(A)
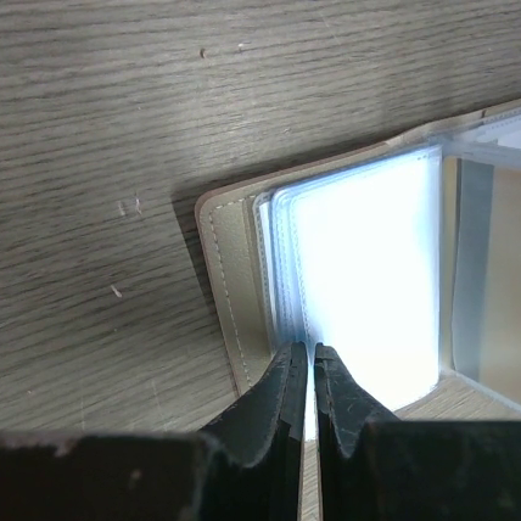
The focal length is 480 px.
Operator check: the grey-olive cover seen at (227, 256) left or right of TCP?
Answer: Left
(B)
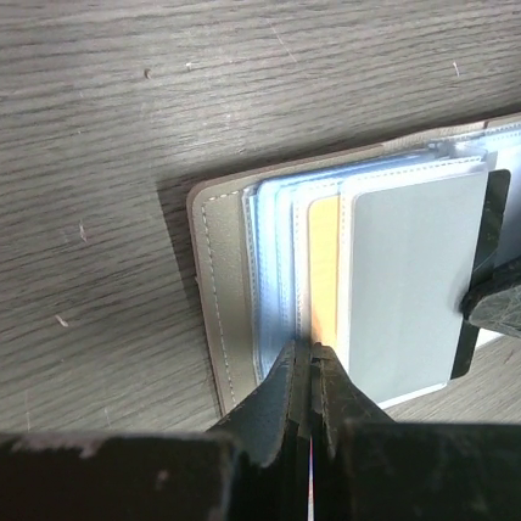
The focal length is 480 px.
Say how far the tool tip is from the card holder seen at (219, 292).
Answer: 3.5 cm
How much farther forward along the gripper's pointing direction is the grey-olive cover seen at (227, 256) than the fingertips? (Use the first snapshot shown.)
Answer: 0.9 cm
